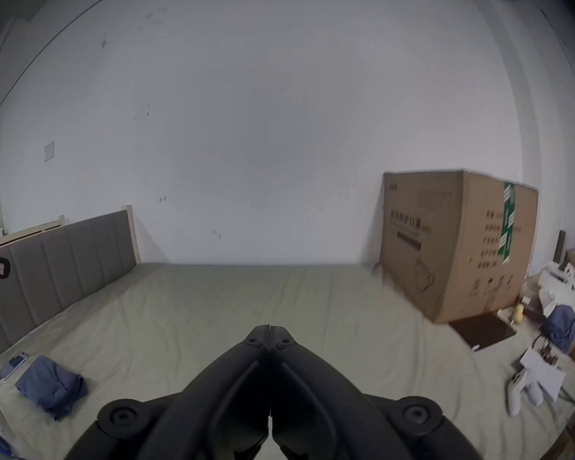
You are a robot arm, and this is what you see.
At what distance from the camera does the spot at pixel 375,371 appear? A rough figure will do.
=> ~42 cm.
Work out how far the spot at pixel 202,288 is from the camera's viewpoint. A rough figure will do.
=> ~86 cm.
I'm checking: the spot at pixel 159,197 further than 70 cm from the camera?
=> Yes.
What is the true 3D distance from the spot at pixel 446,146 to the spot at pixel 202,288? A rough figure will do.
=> ~155 cm.
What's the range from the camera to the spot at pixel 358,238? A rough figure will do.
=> ~115 cm.
